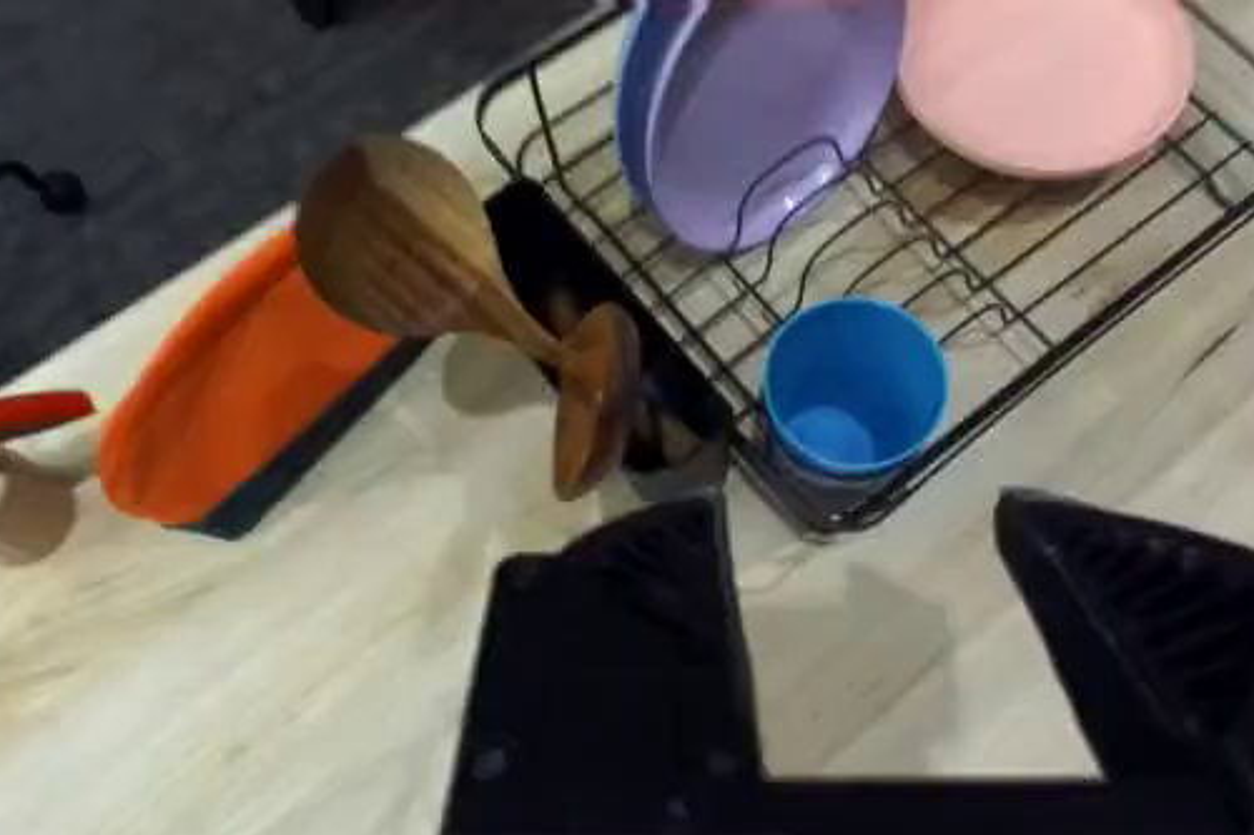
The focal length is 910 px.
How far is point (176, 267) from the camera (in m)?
1.574
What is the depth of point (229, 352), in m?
0.453
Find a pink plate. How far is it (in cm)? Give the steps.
Pixel: (1052, 73)
Endpoints: (899, 90), (1190, 90)
Size in the image = 1190 - 899 = 291 px
Actual size ≈ 16.8 cm
Distance = focal length · actual size / size in the image = 910 · 16.8 / 291 = 52.5 cm
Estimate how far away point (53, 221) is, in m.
1.609
